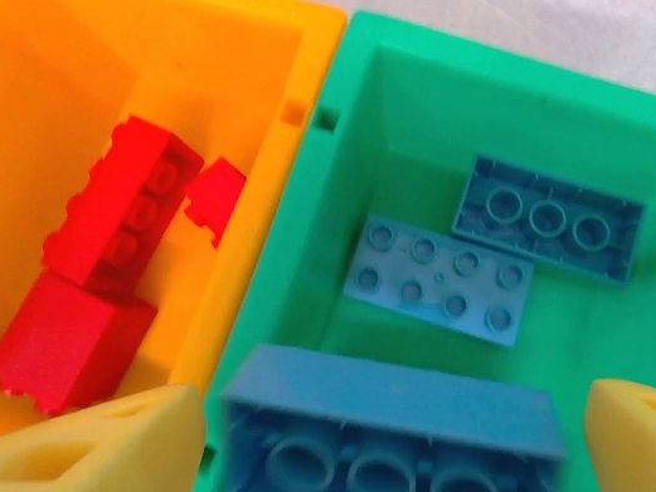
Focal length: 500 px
the green bin at (403, 95) offset from gripper (L/R): Right: 0.4 cm.
remaining stroke from fingertips to the green bin at (403, 95): 9.0 cm.
in-hand camera vertical offset from the gripper axis to the green bin at (403, 95): Up: 4.0 cm.
